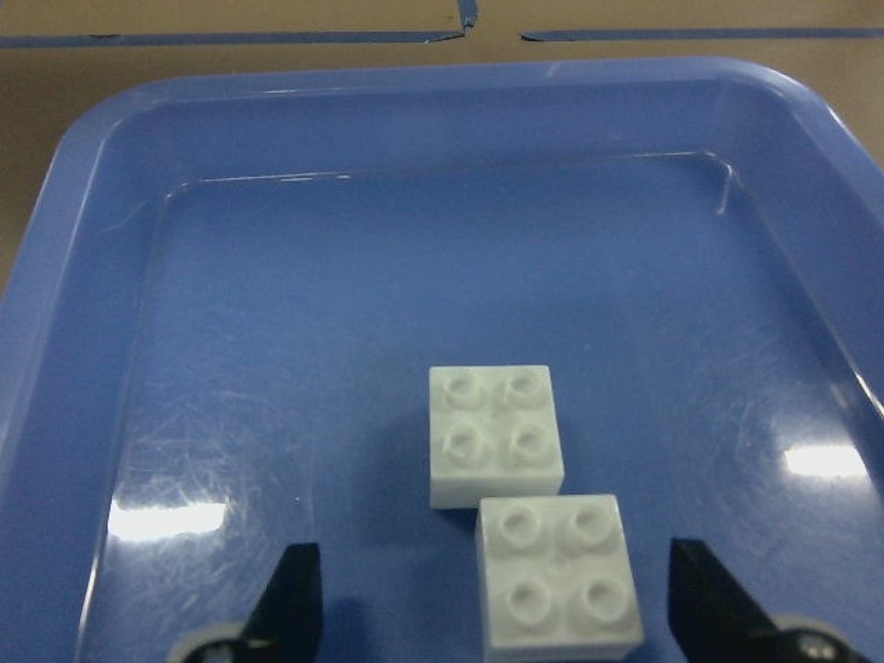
L/R of the tray seen at column 256, row 254 w.r.t. gripper: left
fingertip offset to the block seen at column 495, row 448 (mm; use signs: + is left and up and forward): [0, 31, -1]
forward reach from the fingertips to the tray seen at column 256, row 254 (mm): 66
